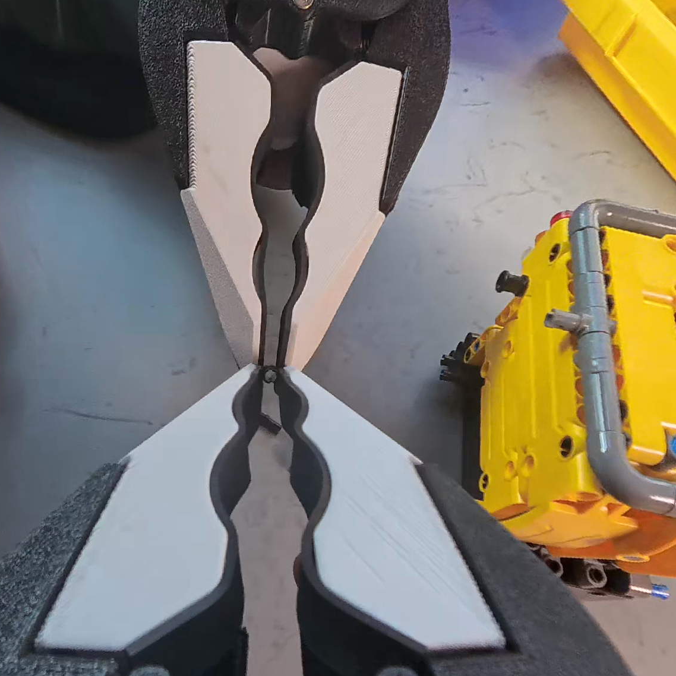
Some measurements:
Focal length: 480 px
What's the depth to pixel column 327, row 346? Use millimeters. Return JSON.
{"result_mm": 236}
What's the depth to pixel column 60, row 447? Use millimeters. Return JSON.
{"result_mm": 179}
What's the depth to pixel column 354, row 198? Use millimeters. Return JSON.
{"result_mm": 159}
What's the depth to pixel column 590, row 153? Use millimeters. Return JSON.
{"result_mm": 359}
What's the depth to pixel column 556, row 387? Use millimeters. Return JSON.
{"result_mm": 139}
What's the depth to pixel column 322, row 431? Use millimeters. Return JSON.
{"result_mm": 103}
